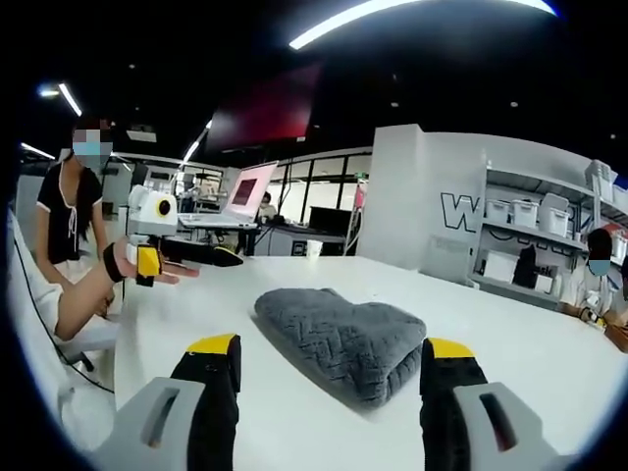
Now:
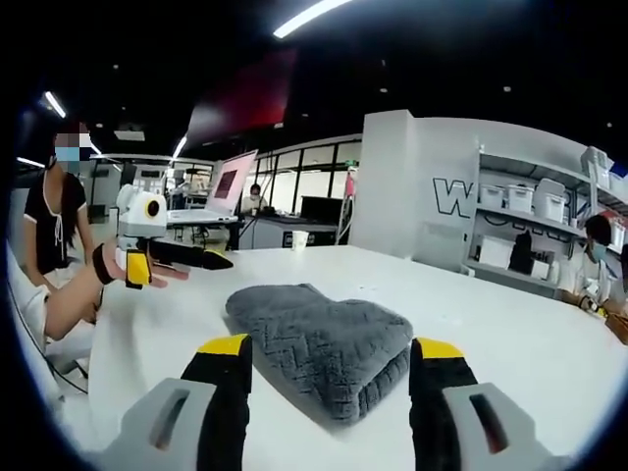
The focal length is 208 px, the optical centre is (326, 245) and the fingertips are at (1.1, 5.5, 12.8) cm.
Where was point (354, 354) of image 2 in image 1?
[382, 343]
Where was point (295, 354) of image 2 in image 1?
[330, 345]
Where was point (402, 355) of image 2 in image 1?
[417, 351]
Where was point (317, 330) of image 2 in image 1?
[347, 325]
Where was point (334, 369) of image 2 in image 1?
[366, 355]
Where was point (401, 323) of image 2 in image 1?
[416, 322]
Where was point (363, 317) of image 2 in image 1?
[384, 317]
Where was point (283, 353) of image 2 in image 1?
[318, 345]
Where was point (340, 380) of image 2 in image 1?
[372, 364]
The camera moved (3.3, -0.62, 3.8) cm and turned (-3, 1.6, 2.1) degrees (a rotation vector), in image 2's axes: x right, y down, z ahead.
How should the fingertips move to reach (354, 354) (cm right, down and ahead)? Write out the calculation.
Match in image 1: (382, 343)
Lens distortion: large, but it has little effect on this depth
With the camera's turn undone = (382, 343) rotated by (3, -1.6, -2.1) degrees = (378, 327)
Disparity in y = 327 - 354 = -27 px
Pixels from centre = 327 - 245 = 82 px
Depth = (focal length * move down - pixels from centre * move ahead) / disparity = (208 * (-0.62) - 82 * 3.8) / (-27) = (-128.96 - 311.6) / (-27) = -440.56 / (-27) = 16.3 cm
Right of the camera: about 2.5 cm
Down from the camera: about 9.6 cm
Offset = (right, down, depth) - fingertips = (2.5, 9.6, 16.3) - (1.1, 5.5, 12.8) = (1.4, 4.1, 3.5) cm
Is that point where the fingertips would close? no
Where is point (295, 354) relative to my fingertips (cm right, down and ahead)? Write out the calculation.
Match in image 1: (330, 345)
Lens distortion: too large to triangulate
Depth by eye: about 18.5 cm
Right of the camera: about -3.1 cm
Down from the camera: about 10.9 cm
Offset = (right, down, depth) - fingertips = (-3.1, 10.9, 18.5) - (1.1, 5.5, 12.8) = (-4.2, 5.4, 5.7) cm
Is that point where the fingertips would close? no
